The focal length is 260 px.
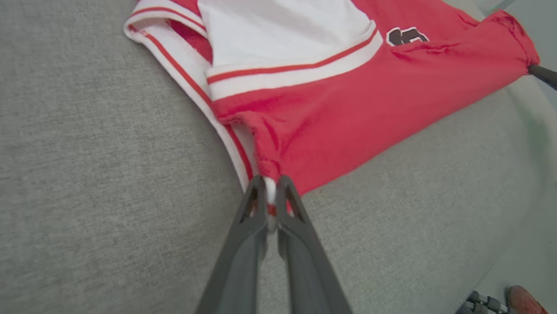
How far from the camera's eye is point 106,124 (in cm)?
12.1

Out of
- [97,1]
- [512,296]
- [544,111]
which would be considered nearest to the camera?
[97,1]

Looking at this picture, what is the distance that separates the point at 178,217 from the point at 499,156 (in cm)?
34.0

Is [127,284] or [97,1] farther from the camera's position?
[97,1]

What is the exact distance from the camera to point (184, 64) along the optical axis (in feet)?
0.470

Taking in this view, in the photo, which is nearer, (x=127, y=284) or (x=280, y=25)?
(x=127, y=284)

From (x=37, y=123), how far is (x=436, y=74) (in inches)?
11.19

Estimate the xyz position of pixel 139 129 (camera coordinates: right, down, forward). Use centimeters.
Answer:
(-6.8, -1.3, 12.6)

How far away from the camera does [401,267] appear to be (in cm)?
16.8

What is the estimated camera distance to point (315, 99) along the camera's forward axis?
15.9cm

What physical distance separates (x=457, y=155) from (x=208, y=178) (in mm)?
241

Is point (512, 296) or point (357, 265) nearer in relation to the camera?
point (357, 265)

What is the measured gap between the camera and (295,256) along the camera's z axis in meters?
0.070

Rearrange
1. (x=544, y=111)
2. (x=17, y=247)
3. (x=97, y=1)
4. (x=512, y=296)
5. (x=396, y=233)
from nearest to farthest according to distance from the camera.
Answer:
(x=17, y=247)
(x=97, y=1)
(x=396, y=233)
(x=544, y=111)
(x=512, y=296)

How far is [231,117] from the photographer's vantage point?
0.432 feet

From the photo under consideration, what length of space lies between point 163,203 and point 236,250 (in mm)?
66

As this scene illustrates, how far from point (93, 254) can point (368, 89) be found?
7.38 inches

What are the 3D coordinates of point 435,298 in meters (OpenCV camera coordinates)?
(0.106, 0.095, 0.168)

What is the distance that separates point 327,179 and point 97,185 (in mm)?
115

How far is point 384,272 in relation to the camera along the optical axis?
0.161m

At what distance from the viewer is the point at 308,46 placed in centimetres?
17.9

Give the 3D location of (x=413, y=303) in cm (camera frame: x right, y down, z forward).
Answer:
(8.6, 9.4, 16.0)

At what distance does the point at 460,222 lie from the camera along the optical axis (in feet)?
0.693
